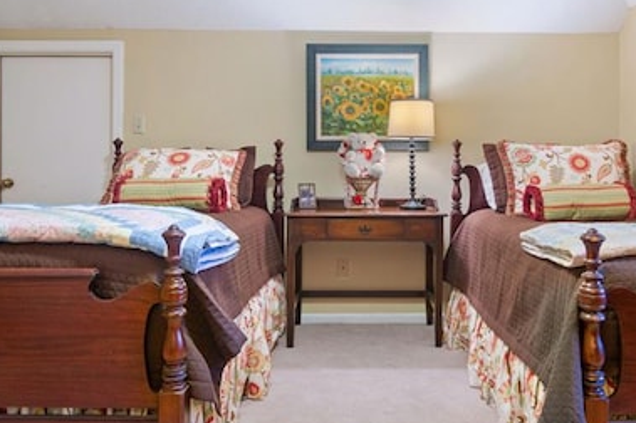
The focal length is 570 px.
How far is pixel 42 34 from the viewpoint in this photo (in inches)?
141

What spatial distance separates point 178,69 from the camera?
352 cm

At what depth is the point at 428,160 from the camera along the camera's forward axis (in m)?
3.43

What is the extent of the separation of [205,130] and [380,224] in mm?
1286

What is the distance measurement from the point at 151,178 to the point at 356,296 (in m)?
1.37

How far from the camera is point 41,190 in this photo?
3658mm

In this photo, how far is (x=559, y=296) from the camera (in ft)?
4.91

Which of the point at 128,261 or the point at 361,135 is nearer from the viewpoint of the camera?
the point at 128,261

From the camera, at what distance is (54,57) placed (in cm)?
360

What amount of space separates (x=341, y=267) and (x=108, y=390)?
2162mm

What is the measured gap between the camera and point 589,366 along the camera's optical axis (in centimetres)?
130

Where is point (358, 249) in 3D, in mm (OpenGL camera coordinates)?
(257, -228, -3488)

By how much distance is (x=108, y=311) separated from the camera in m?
1.44

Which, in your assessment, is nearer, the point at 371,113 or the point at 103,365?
the point at 103,365

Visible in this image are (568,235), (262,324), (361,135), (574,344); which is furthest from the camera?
(361,135)

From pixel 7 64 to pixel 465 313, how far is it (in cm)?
309

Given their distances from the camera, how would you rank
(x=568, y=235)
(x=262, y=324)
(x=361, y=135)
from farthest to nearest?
1. (x=361, y=135)
2. (x=262, y=324)
3. (x=568, y=235)

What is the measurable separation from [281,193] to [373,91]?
84 cm

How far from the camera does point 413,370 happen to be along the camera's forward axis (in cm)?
262

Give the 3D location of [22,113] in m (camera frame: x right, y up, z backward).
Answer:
(-1.79, 0.61, -3.63)

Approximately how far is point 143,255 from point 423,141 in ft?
7.44

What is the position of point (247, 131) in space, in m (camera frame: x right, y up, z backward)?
(-0.42, 0.49, -3.51)

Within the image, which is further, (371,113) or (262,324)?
(371,113)
